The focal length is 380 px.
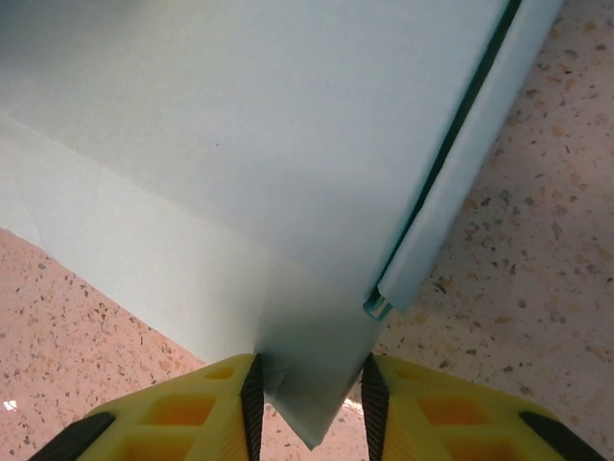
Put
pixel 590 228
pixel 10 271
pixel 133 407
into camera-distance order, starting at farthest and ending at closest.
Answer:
pixel 10 271 → pixel 590 228 → pixel 133 407

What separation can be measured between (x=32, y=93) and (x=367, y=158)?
0.369ft

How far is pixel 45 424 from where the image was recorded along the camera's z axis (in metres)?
0.165

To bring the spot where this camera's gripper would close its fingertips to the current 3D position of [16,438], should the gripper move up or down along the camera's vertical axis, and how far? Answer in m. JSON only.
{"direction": "down", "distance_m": 0.060}

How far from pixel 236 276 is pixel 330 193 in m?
0.031

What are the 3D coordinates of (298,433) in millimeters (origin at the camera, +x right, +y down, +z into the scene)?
(-3, 53, 98)

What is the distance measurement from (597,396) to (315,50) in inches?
4.27

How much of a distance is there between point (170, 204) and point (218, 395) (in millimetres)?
50

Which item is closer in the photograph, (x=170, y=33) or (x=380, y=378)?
(x=380, y=378)

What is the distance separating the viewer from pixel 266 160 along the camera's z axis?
0.277 ft

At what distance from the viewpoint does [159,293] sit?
0.106 m

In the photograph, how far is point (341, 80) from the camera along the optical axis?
79mm

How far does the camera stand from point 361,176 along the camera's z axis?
76 mm

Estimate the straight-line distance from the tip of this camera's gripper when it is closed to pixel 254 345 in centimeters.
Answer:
1.6

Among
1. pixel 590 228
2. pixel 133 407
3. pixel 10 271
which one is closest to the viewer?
pixel 133 407

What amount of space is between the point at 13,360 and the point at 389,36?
20.6 cm

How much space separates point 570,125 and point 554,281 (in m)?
0.040

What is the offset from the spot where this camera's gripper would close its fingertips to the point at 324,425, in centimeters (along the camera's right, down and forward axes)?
(0.3, 1.3, 0.1)

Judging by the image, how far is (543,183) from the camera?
9.8 centimetres

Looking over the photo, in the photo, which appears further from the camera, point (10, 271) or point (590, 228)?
point (10, 271)

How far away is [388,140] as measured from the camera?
0.074 meters

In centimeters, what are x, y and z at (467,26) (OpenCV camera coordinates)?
(3.0, -3.9, 6.9)

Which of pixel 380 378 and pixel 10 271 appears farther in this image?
pixel 10 271

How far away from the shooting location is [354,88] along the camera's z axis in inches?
3.04

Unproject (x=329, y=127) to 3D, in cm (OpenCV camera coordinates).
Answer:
(0.4, -2.2, 7.9)

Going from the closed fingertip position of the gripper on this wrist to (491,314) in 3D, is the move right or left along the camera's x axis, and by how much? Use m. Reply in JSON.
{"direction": "right", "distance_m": 0.049}

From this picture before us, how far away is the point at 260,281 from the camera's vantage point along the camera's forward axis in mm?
87
